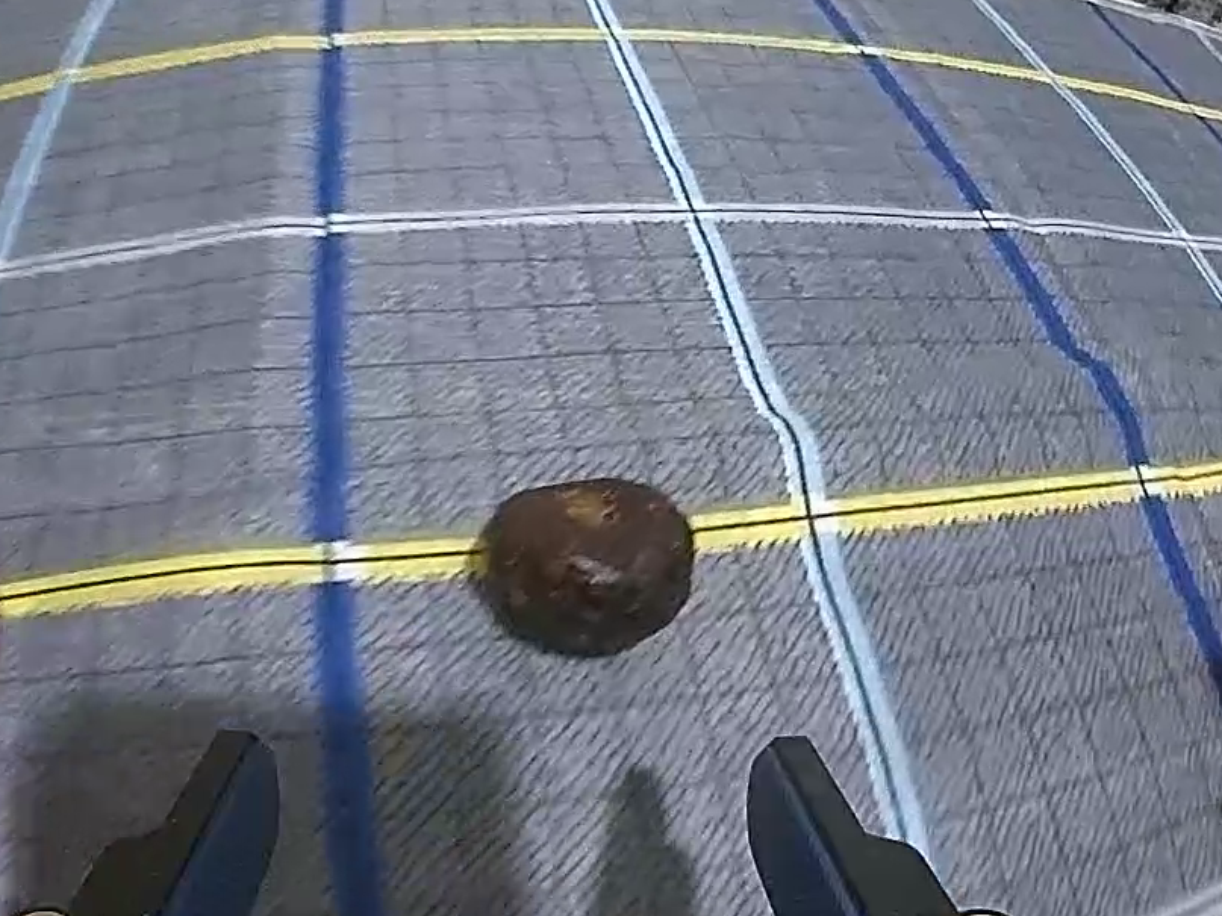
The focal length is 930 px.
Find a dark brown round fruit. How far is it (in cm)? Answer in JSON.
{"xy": [583, 570], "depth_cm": 15.9}
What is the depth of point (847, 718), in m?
0.174
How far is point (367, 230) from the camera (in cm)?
24.5
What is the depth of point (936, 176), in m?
0.277
